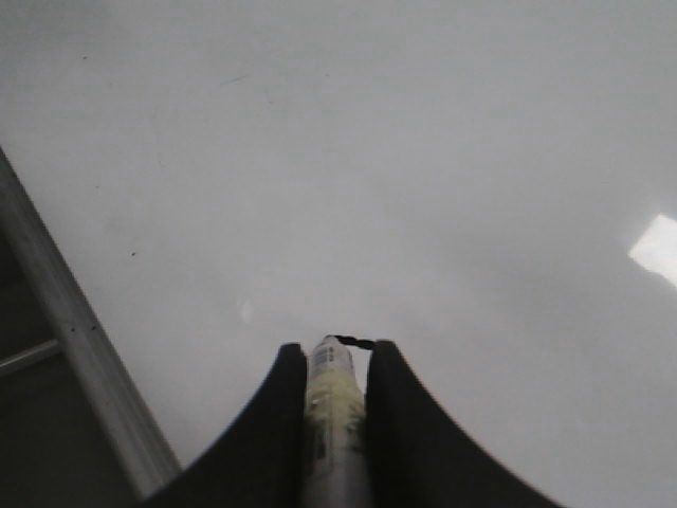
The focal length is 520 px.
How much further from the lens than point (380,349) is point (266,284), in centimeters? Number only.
10.6

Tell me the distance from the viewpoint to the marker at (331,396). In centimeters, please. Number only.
9.5

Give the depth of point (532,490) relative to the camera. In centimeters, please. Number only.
6.5

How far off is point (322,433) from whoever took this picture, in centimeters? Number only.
8.8

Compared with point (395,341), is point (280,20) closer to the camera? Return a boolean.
false

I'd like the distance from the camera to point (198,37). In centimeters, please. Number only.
27.9

